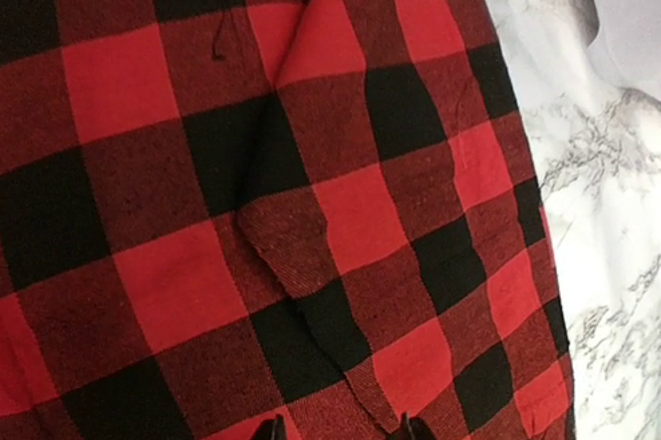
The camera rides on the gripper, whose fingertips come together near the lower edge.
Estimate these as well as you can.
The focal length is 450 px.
Where does the flannel @ (170, 142) sit laterally compared with the fingertips? 64 mm to the left.
How far is it, along the gripper's heading, from the fingertips to the flannel @ (170, 142)? Something like 91 mm.
What vertical offset, in the gripper frame, lies between the flannel @ (170, 142) and the gripper's approach axis? Shift 42 mm up to line up.
